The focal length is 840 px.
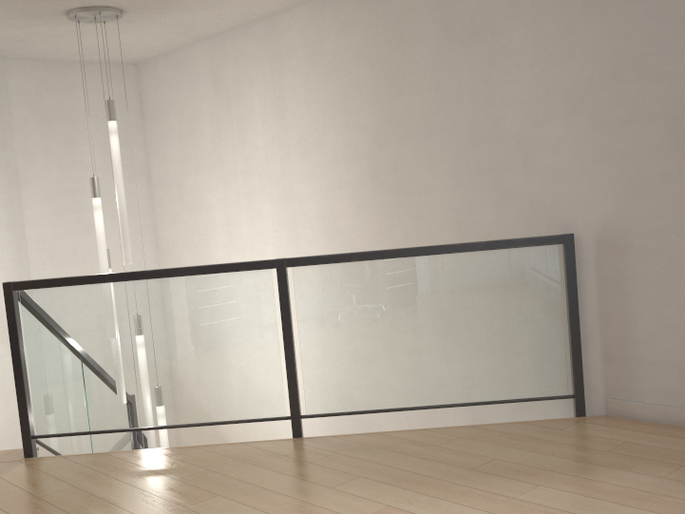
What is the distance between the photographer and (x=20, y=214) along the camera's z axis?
7.11 metres

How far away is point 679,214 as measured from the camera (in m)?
4.13

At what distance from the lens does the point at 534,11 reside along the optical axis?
4.62m

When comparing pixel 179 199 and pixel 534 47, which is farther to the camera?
pixel 179 199

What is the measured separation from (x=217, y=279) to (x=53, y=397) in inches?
45.5

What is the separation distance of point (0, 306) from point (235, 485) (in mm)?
3493

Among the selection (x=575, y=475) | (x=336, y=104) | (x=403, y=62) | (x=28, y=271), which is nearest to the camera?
(x=575, y=475)

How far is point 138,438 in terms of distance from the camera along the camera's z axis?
6.57m

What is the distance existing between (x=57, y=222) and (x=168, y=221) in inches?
38.4

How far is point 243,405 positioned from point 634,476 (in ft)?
6.94

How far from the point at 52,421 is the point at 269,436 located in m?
2.51

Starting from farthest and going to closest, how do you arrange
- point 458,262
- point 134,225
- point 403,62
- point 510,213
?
1. point 134,225
2. point 403,62
3. point 510,213
4. point 458,262

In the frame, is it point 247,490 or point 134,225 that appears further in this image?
point 134,225

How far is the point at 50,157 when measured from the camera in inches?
289

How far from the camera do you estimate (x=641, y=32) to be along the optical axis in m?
4.17

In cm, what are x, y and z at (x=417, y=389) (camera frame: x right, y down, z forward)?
(41, 73, 464)

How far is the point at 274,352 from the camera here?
4.66 metres

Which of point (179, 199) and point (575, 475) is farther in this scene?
point (179, 199)

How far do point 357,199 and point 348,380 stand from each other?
1619 millimetres

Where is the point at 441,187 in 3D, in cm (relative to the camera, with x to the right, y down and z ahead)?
(62, -43, 527)

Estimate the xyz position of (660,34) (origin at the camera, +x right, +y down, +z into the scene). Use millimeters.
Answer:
(1551, -1083, 4105)

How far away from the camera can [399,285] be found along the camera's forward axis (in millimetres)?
4596

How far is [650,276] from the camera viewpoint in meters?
4.29
